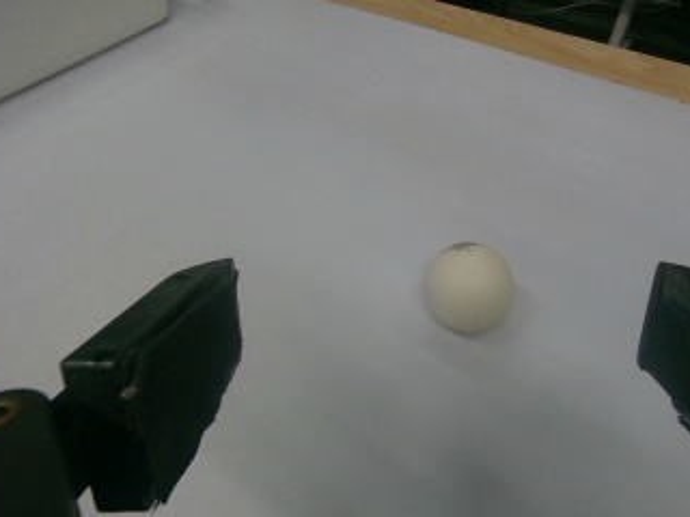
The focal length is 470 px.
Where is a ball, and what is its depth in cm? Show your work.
Pixel: (468, 287)
Edges: (468, 242), (468, 334)
Size in pixels = 334 - 242 = 92 px
True size: about 4.0 cm
Depth = focal length * true size / size in pixels = 470 * 4.0 / 92 = 20.4 cm
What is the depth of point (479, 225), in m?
0.27
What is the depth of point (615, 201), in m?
0.28
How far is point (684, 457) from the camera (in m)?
0.19
